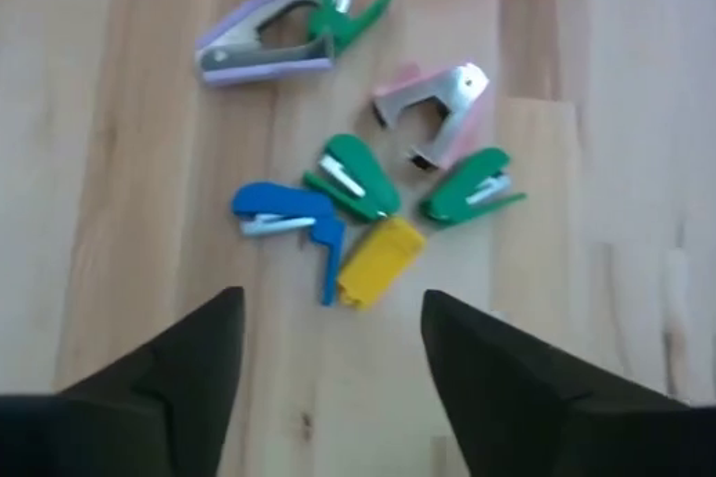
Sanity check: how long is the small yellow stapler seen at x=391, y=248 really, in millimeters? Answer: Roughly 40 millimeters
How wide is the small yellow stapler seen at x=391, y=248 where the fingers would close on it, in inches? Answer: Roughly 0.7 inches
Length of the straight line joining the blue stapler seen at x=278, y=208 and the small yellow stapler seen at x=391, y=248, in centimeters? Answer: Roughly 4.6 centimeters
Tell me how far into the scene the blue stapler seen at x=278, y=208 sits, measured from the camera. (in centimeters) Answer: Roughly 17.4 centimeters
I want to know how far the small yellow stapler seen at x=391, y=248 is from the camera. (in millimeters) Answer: Roughly 169 millimeters
